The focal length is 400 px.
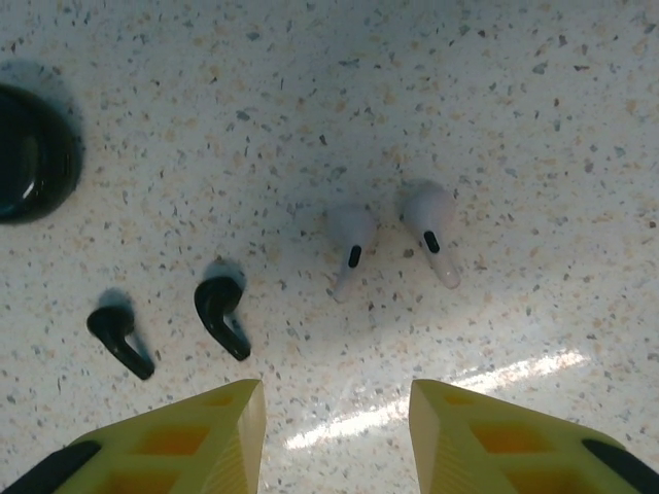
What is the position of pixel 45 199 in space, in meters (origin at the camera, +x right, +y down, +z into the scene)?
(-0.100, -0.018, 0.140)

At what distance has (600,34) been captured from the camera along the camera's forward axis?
121 millimetres

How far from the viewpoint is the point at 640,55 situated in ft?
0.395

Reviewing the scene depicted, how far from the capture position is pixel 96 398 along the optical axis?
0.538ft

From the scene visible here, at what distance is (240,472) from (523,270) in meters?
0.106

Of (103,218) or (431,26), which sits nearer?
(431,26)

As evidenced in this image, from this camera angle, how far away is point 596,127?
125 mm

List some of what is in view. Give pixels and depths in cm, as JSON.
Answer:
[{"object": "table", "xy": [535, 93], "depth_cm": 12.6}, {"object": "dark round case", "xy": [31, 154], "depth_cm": 13.3}]

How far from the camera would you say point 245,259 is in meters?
0.147

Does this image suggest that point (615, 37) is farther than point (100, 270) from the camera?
No

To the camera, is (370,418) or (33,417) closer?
(370,418)

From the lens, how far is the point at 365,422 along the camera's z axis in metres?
0.149

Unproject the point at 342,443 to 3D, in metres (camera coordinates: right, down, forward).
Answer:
(0.004, 0.072, 0.151)

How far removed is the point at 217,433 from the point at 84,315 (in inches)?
4.78

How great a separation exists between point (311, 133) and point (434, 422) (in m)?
0.099

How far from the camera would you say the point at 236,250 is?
0.147 m

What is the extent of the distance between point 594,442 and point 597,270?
0.085 metres

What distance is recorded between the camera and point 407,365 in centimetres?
14.4
